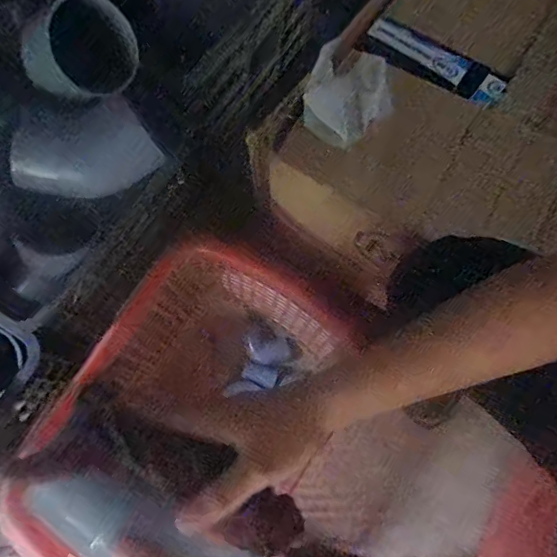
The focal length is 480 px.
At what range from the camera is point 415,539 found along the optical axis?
2.656 ft

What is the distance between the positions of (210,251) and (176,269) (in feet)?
0.211

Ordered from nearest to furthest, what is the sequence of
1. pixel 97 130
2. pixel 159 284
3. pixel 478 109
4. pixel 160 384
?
pixel 97 130
pixel 478 109
pixel 159 284
pixel 160 384

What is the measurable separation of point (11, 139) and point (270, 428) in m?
0.574

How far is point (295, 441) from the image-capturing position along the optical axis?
82.5 cm

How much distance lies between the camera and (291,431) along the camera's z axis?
82.7cm

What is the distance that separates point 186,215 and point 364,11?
387mm

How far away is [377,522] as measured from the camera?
811mm

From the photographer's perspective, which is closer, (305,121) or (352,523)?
(305,121)

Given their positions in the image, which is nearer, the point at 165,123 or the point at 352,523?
the point at 165,123

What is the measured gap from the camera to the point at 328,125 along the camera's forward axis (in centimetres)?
60.5

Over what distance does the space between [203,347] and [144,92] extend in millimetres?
426

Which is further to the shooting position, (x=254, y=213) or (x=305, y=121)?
(x=254, y=213)

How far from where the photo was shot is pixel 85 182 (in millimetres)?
576

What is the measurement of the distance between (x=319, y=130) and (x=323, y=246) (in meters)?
0.164

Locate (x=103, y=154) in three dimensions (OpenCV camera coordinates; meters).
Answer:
(-0.210, -0.150, 0.574)

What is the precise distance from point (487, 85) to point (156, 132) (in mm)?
444

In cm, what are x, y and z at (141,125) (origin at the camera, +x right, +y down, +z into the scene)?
(-16.3, -18.3, 56.9)

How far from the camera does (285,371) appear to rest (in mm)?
842

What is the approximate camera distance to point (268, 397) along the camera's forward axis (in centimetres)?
83.2

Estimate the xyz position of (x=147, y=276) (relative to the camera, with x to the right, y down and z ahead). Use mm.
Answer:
(-186, -2, 680)

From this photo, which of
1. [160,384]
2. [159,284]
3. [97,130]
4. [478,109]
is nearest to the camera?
[97,130]

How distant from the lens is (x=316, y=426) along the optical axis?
33.26 inches
